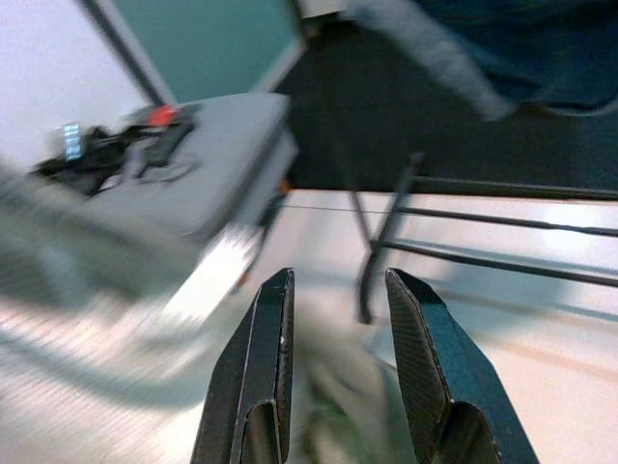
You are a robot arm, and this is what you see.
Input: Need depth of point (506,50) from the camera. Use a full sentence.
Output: The distance from the camera to point (506,50) comes out to 38.9 cm.
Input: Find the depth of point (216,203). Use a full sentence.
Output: As far as I can tell, point (216,203) is 89.8 cm from the camera.
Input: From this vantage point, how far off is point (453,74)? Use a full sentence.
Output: Point (453,74) has a depth from the camera of 40.0 cm.
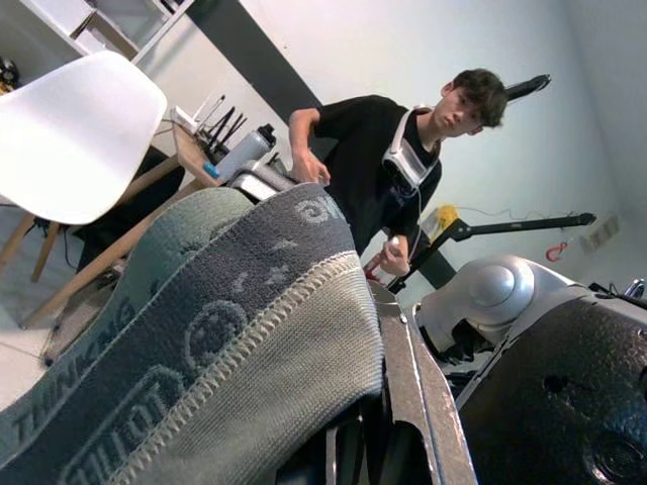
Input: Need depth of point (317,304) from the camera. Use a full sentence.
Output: The distance from the camera to point (317,304) comes out to 7.0 cm.
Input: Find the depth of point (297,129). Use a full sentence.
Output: As far as I can tell, point (297,129) is 126.6 cm from the camera.
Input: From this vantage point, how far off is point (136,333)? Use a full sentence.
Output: Point (136,333) has a depth from the camera of 8.6 cm.
